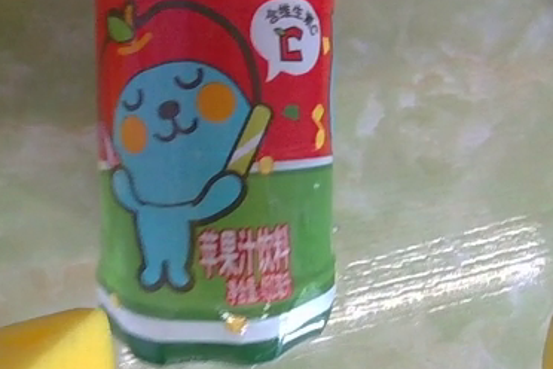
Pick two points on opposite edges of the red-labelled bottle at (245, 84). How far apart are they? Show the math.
Real span ~ 5.4 cm
Endpoints: (98, 84), (330, 84)
Span in pixels = 330 - 98 = 232 px
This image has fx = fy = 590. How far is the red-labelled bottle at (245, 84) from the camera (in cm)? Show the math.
Depth = focal length * real span / span in pixels = 590 * 5.4 / 232 = 13.7 cm
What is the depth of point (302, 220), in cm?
13.5
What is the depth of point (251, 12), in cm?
12.7
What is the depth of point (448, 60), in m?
0.200
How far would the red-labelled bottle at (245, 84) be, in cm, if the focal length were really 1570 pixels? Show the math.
Depth = focal length * real span / span in pixels = 1570 * 5.4 / 232 = 36.5 cm
